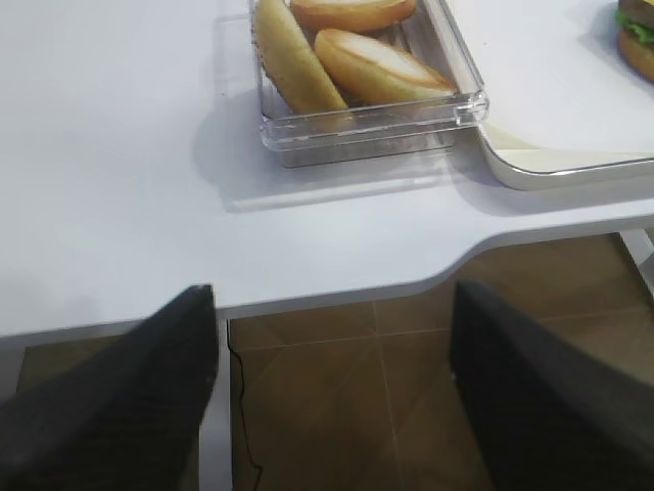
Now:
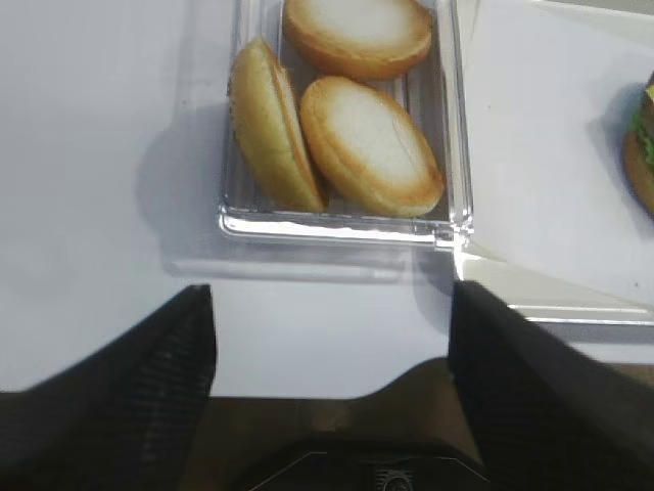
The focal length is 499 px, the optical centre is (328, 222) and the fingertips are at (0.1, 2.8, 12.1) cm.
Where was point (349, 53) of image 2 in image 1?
[347, 8]
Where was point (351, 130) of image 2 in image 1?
[359, 49]
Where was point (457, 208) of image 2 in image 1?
[469, 89]
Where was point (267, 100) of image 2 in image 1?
[282, 14]
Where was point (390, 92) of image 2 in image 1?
[391, 41]
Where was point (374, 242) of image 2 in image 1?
[403, 136]
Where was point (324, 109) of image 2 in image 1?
[333, 38]
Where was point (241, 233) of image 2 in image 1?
[287, 148]
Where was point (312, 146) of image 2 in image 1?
[327, 62]
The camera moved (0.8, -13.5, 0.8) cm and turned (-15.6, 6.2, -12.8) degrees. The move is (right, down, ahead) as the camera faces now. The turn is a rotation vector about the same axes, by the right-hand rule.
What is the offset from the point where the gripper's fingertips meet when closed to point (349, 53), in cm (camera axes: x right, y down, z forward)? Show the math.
In image 1: (347, 8)
Lens distortion: small
Without the rotation = (347, 8) rotated by (15.6, -6.2, 12.8) degrees = (364, -171)
Parallax in y = -171 - 53 = -224 px
Pixels from centre = -171 - 222 = -393 px
Depth = (focal length × move down - pixels from centre × move ahead) / parallax = (499 × (-13.5) - (-393) × 0.8) / (-224) = (-6736.5 - (-314.4)) / (-224) = -6422.1 / (-224) = 28.7 cm
Right of the camera = (x - centre x) × depth / focal length = (349 - 328) × 28.7 / 499 = 1.2 cm
Down from the camera = (y - centre y) × depth / focal length = (53 - 222) × 28.7 / 499 = -9.7 cm
From the fingertips = (right, down, depth) - fingertips = (1.2, -9.7, 28.7) - (0.1, 2.8, 12.1) = (1.1, -12.5, 16.6) cm
Between the fingers? no
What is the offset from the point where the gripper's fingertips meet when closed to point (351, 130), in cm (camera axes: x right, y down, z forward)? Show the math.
In image 1: (359, 49)
Lens distortion: small
Without the rotation = (359, 49) rotated by (15.6, -6.2, 12.8) degrees = (365, -114)
Parallax in y = -114 - 130 = -244 px
Pixels from centre = -114 - 222 = -336 px
Depth = (focal length × move down - pixels from centre × move ahead) / parallax = (499 × (-13.5) - (-336) × 0.8) / (-244) = (-6736.5 - (-268.8)) / (-244) = -6467.7 / (-244) = 26.5 cm
Right of the camera = (x - centre x) × depth / focal length = (351 - 328) × 26.5 / 499 = 1.2 cm
Down from the camera = (y - centre y) × depth / focal length = (130 - 222) × 26.5 / 499 = -4.9 cm
From the fingertips = (right, down, depth) - fingertips = (1.2, -4.9, 26.5) - (0.1, 2.8, 12.1) = (1.1, -7.7, 14.4) cm
Between the fingers? no
